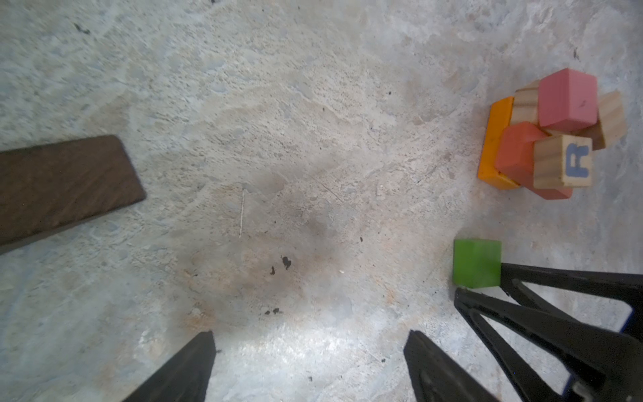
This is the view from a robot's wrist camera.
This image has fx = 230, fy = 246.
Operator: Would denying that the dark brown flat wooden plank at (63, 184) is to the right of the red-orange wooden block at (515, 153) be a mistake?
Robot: no
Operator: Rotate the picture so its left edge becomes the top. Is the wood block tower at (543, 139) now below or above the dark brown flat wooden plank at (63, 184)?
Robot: below
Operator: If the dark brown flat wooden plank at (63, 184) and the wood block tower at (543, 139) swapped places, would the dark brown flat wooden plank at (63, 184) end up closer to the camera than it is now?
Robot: no
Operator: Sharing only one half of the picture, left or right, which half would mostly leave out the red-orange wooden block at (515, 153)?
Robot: left
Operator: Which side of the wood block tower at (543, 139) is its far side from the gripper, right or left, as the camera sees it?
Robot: right
